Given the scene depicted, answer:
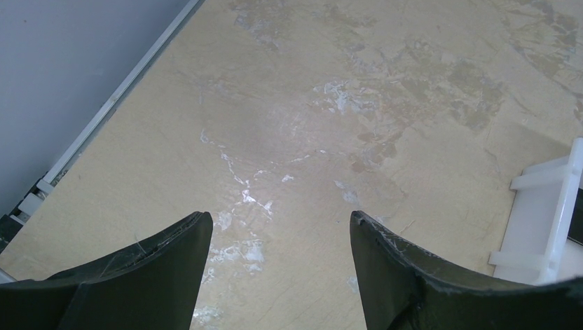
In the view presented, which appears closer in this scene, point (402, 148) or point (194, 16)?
point (402, 148)

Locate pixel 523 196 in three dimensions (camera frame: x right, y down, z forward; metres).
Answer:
(0.253, 0.034, 0.321)

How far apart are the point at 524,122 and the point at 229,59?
370 millimetres

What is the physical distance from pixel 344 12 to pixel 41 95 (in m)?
0.36

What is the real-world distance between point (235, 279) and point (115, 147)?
204 millimetres

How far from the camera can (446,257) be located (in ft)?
1.06

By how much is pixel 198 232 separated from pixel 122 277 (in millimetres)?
55

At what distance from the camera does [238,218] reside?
330 mm

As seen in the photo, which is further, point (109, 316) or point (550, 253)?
point (550, 253)

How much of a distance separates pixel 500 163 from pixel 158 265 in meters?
0.39

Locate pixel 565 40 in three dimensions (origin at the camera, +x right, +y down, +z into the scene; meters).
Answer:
(0.358, -0.163, 0.387)

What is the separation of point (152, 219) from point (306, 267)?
0.17 meters

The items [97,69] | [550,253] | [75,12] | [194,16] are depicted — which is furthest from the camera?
[194,16]

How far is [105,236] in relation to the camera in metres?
0.33

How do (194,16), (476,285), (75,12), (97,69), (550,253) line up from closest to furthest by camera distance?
(476,285), (550,253), (75,12), (97,69), (194,16)

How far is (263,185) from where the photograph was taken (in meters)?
0.34

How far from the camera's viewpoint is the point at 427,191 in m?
0.34

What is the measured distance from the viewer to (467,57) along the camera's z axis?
0.38 meters

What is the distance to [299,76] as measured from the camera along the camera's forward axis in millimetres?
371

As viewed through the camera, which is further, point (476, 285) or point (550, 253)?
point (550, 253)

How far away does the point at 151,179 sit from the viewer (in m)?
0.34

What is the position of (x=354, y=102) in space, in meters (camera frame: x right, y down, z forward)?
(0.077, -0.075, 0.363)

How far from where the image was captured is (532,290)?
0.130 ft
